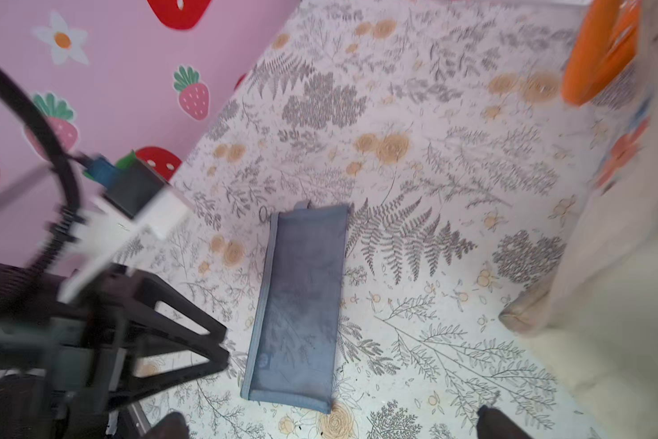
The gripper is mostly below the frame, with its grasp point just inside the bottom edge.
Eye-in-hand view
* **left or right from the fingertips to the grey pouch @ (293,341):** Left.
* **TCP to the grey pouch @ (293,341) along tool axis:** 21.5 cm.
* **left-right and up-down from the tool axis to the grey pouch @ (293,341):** Left: 4.8 cm, down: 15.3 cm.
